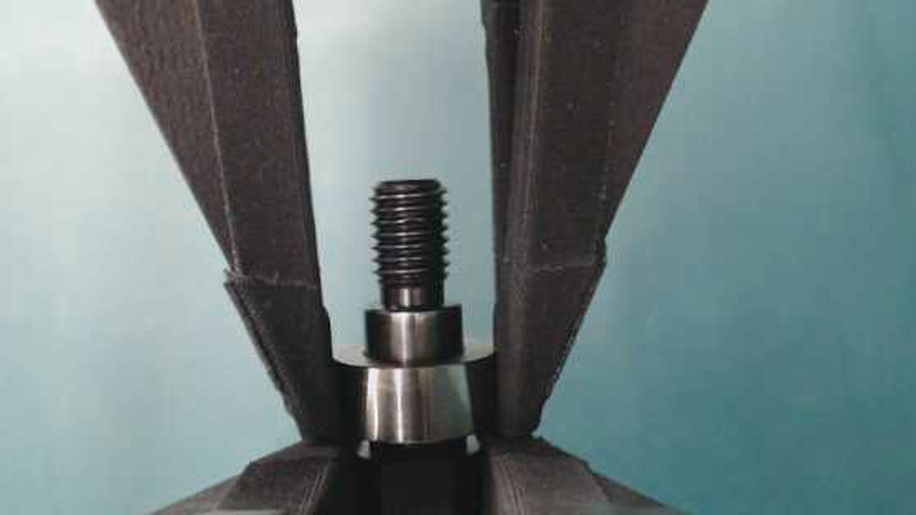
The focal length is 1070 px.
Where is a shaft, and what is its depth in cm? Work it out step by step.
Pixel: (411, 240)
Edge pixels: (409, 180), (409, 309)
Size in pixels = 309 - 180 = 129 px
True size ≈ 1.6 cm
Distance = focal length · true size / size in pixels = 1070 · 1.6 / 129 = 13.3 cm
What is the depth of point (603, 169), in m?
0.101
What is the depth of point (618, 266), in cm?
20.8
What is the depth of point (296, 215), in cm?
10.1
